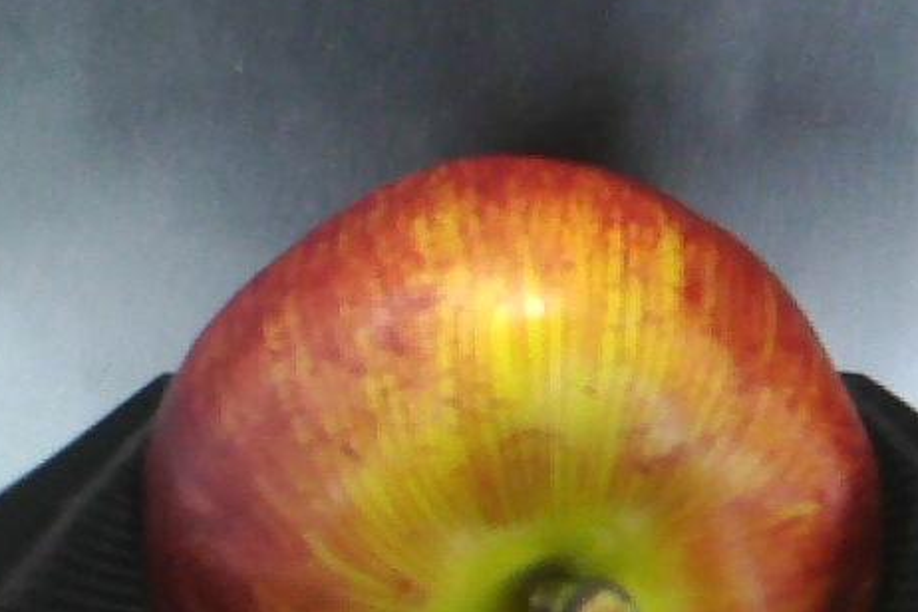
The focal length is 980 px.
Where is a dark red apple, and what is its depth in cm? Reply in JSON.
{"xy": [519, 446], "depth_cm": 8.4}
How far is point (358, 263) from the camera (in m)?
0.090
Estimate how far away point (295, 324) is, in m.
0.088
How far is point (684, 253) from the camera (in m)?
0.093
